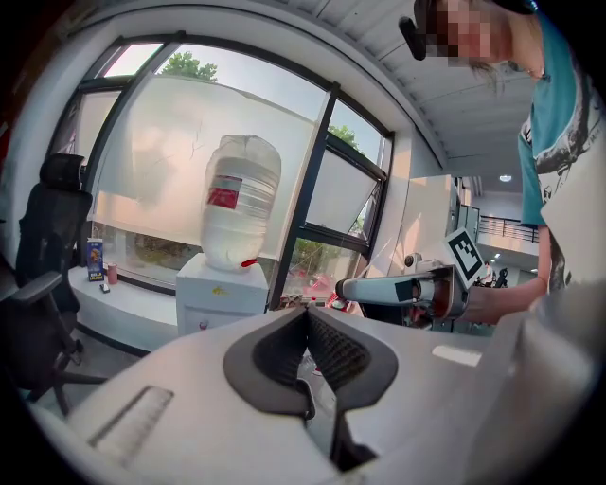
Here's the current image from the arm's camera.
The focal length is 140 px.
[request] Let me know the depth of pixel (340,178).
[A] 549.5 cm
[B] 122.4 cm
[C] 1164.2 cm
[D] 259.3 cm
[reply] [B]
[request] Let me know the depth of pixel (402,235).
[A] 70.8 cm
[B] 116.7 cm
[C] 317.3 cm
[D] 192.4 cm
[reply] [B]
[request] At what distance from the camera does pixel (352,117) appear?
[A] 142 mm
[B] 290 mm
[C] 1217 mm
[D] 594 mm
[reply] [C]
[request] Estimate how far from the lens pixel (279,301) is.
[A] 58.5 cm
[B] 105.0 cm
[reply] [B]
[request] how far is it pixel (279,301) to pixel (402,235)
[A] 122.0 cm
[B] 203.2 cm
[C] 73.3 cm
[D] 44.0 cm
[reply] [A]
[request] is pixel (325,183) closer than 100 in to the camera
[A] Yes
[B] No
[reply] [A]
